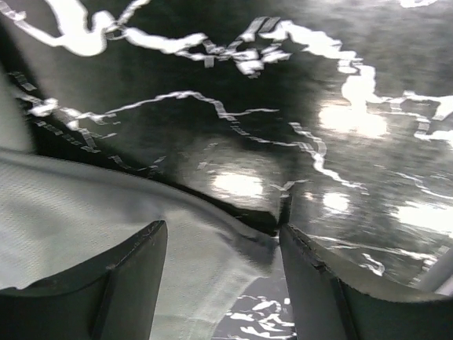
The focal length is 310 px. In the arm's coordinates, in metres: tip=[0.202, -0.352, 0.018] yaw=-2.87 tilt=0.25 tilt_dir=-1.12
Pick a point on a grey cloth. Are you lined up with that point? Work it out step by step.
Grey cloth: at (49, 214)
Going straight down, the gripper lands at: (223, 226)
Gap right in the image: about -0.076 m
Gap up in the image: about 0.014 m
Image right, in the arm's axes = (cos(yaw), sin(yaw)) = (cos(-2.87), sin(-2.87)) = (-0.963, -0.268)
Image up, in the arm's axes = (-sin(yaw), cos(yaw)) = (0.268, -0.963)
Move = gap right * image right + gap up * image up = -0.076 * (-0.963, -0.268) + 0.014 * (0.268, -0.963) = (0.077, 0.007) m
Target = tip + move = (0.202, -0.352) + (0.077, 0.007) = (0.279, -0.345) m
Length of the move = sqrt(0.077^2 + 0.007^2) = 0.077 m
Lined up (within 0.02 m)? 0.077 >= 0.02, so no
